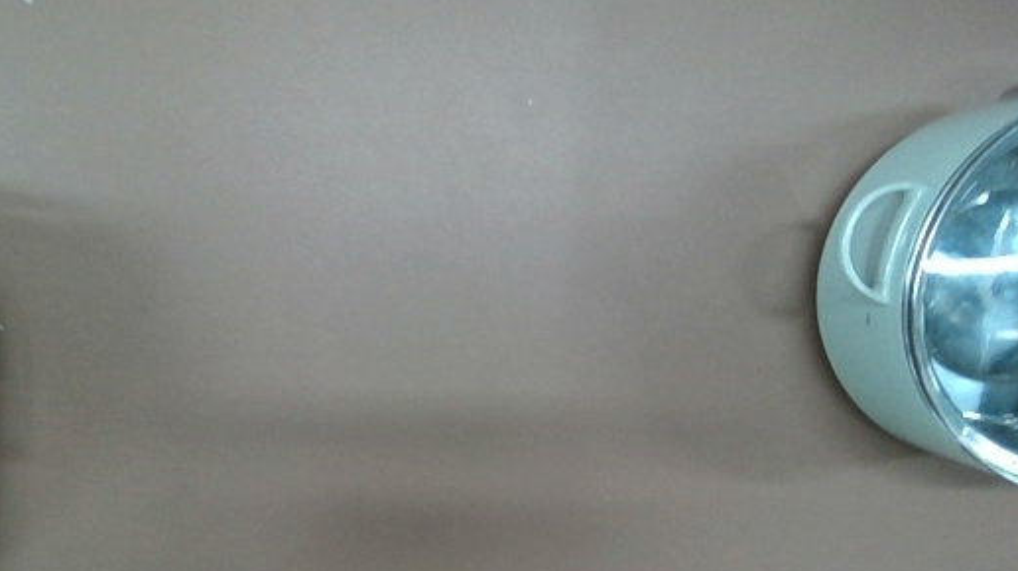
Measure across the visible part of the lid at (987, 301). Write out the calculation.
Real size ≈ 18.6 cm
Opposite edges: (987, 142), (987, 465)
Apparent size = 465 - 142 = 323 px
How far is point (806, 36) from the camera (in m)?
0.539
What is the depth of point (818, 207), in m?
0.557
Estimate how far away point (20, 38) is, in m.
0.557
